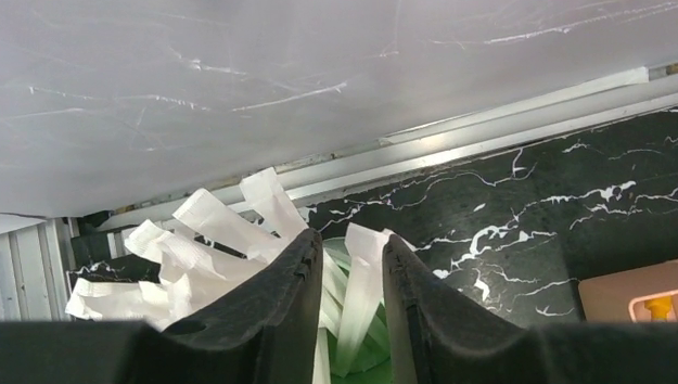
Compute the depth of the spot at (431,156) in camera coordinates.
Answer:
14.8 inches
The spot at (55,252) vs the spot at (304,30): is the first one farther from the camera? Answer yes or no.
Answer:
yes
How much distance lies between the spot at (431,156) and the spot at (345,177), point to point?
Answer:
2.9 inches
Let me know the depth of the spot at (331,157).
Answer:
16.1 inches
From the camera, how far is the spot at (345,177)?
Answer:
15.5 inches
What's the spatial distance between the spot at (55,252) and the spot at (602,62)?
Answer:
18.4 inches
